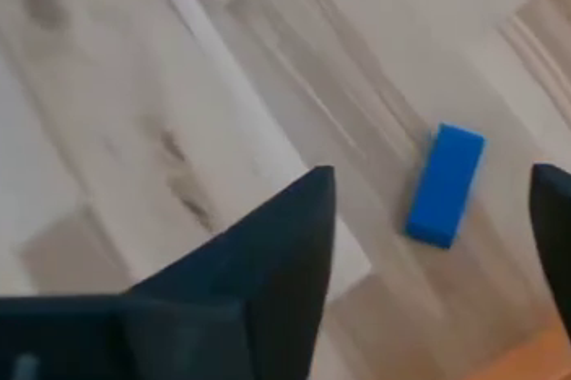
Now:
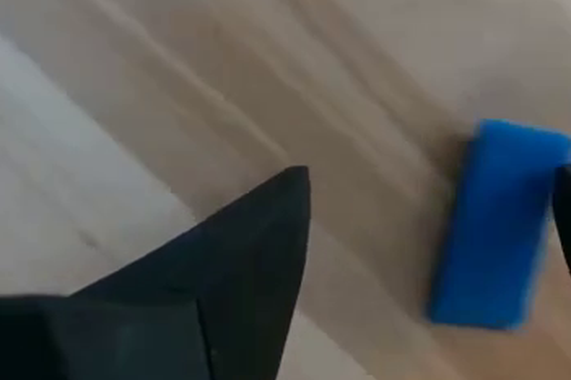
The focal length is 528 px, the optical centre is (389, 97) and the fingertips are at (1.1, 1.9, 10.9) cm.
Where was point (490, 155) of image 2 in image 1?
[443, 141]
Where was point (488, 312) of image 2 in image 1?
[438, 231]
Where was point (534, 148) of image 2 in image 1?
[465, 140]
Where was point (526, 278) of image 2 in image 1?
[460, 213]
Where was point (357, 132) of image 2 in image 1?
[380, 125]
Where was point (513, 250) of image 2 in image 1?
[454, 195]
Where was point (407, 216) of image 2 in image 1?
[400, 170]
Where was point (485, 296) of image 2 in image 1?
[437, 222]
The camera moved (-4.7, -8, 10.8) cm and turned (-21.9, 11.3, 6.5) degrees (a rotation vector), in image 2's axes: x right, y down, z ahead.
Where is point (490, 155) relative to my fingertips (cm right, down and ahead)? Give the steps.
Same point in image 1: (443, 141)
Lens distortion: small
Without the rotation = (443, 141) rotated by (21.9, -11.3, -6.5) degrees = (330, -67)
Parallax in y = -67 - 155 = -222 px
Pixels from centre = -67 - 97 = -164 px
Depth = (focal length * move down - pixels from centre * move ahead) / parallax = (528 * (-8) - (-164) * 10.8) / (-222) = (-4224 - (-1771.2)) / (-222) = -2452.8 / (-222) = 11.0 cm
Right of the camera = (x - centre x) * depth / focal length = (490 - 389) * 11.0 / 528 = 2.1 cm
Down from the camera = (y - centre y) * depth / focal length = (155 - 97) * 11.0 / 528 = 1.2 cm
From the fingertips = (right, down, depth) - fingertips = (2.1, 1.2, 11.0) - (1.1, 1.9, 10.9) = (1.0, -0.7, 0.1) cm
Between the fingers? yes
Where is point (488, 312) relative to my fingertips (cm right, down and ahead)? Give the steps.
Same point in image 1: (438, 231)
Lens distortion: small
Without the rotation = (438, 231) rotated by (21.9, -11.3, -6.5) degrees = (336, 25)
Parallax in y = 25 - 312 = -287 px
Pixels from centre = 25 - 97 = -72 px
Depth = (focal length * move down - pixels from centre * move ahead) / parallax = (528 * (-8) - (-72) * 10.8) / (-287) = (-4224 - (-777.6)) / (-287) = -3446.4 / (-287) = 12.0 cm
Right of the camera = (x - centre x) * depth / focal length = (488 - 389) * 12.0 / 528 = 2.2 cm
Down from the camera = (y - centre y) * depth / focal length = (312 - 97) * 12.0 / 528 = 4.9 cm
From the fingertips = (right, down, depth) - fingertips = (2.2, 4.9, 12.0) - (1.1, 1.9, 10.9) = (1.1, 3.0, 1.1) cm
Between the fingers? no
